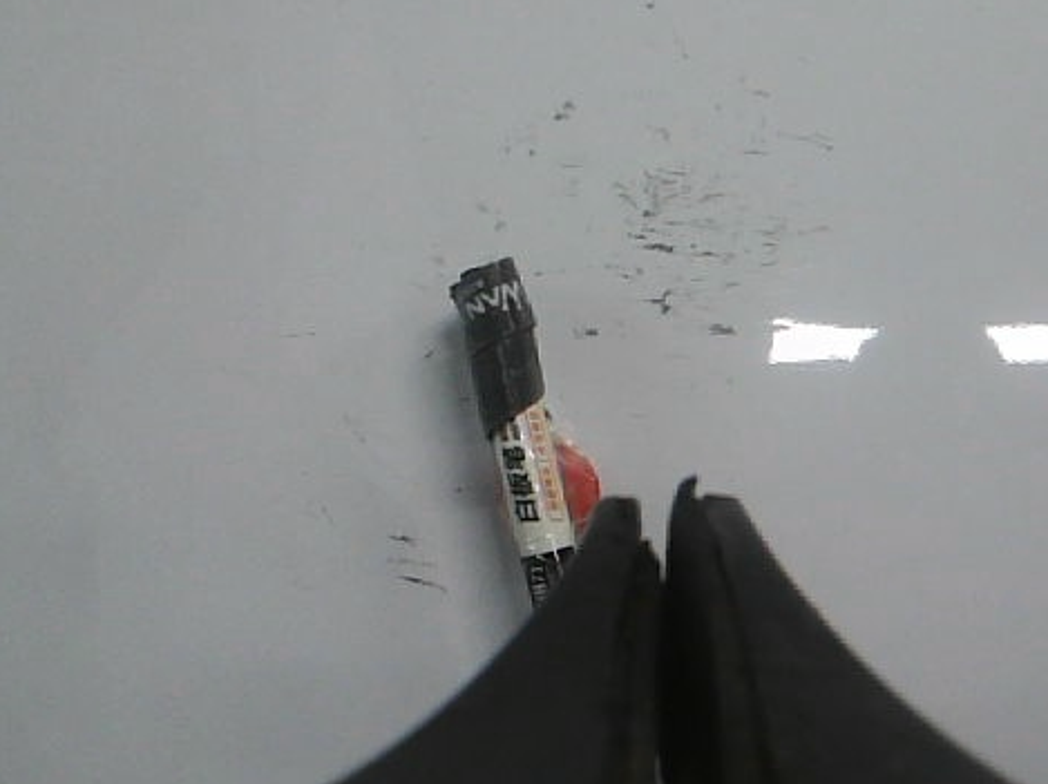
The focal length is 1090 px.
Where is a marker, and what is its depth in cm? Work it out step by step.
Pixel: (490, 298)
Endpoints: (490, 438), (551, 424)
Apparent span = √((551 − 490)² + (438 − 424)²) = 63 px
Physical span ≈ 1.7 cm
Depth = focal length × physical span ÷ apparent span = 1090 × 1.7 ÷ 63 = 29.4 cm
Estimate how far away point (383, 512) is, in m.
0.325
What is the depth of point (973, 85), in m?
0.333
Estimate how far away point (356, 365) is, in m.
0.328
